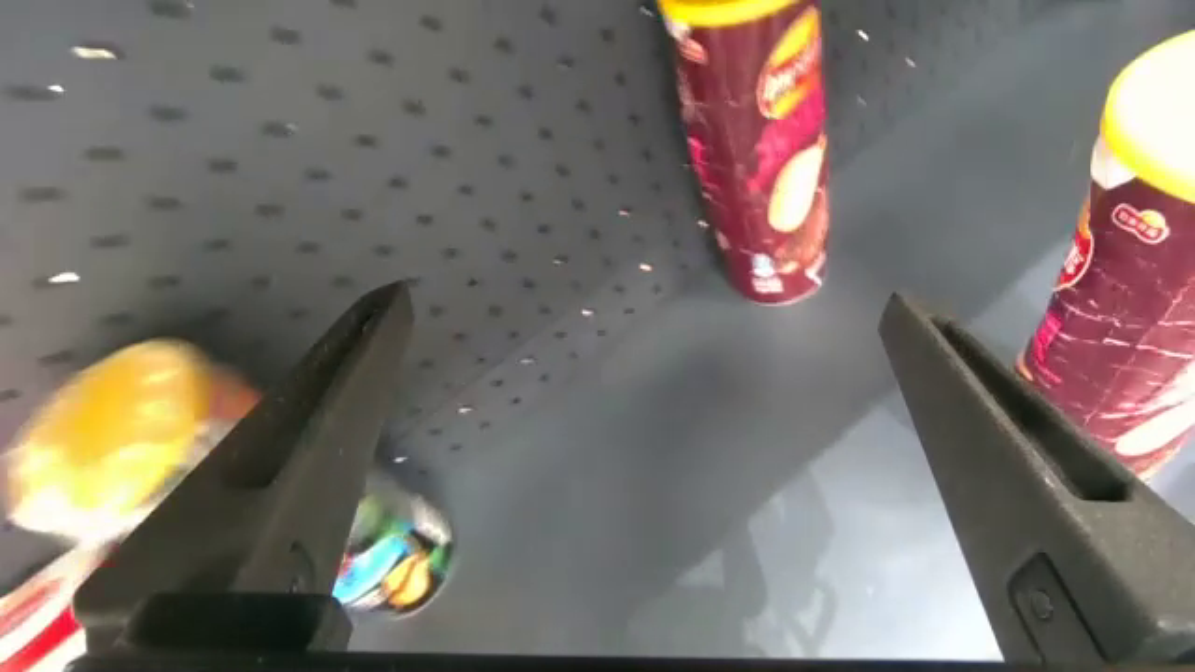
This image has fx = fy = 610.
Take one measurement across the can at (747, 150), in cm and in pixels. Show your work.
Real span ≈ 7.1 cm
Edge pixels: (691, 153), (826, 147)
Span in pixels = √((826 − 691)² + (153 − 147)²) = 135 px
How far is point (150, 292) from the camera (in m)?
0.24
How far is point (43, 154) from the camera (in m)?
0.20
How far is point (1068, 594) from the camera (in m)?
0.08
